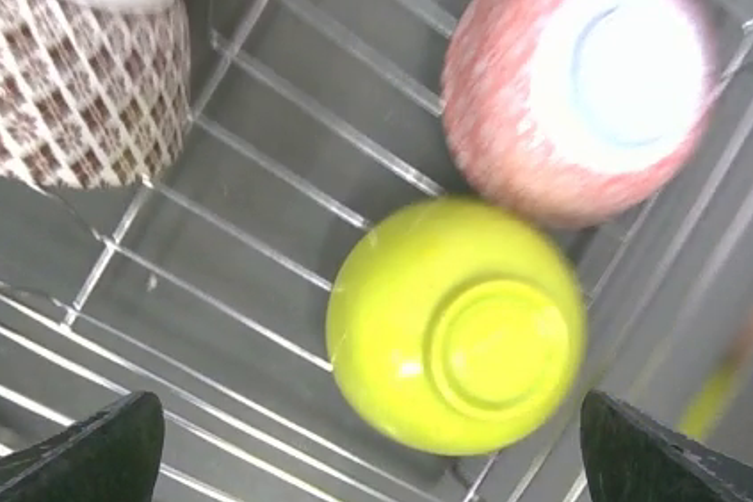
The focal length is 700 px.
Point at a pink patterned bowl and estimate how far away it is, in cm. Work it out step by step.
Pixel: (579, 56)
Endpoints: (444, 88), (711, 88)
Apparent size = 711 - 444 = 267 px
Actual size: about 10.4 cm
Depth = focal length * actual size / apparent size = 700 * 10.4 / 267 = 27.3 cm
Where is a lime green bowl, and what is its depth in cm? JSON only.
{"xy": [456, 315], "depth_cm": 25.4}
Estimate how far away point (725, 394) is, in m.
0.25
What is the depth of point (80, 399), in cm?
31.1
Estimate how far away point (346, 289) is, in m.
0.28
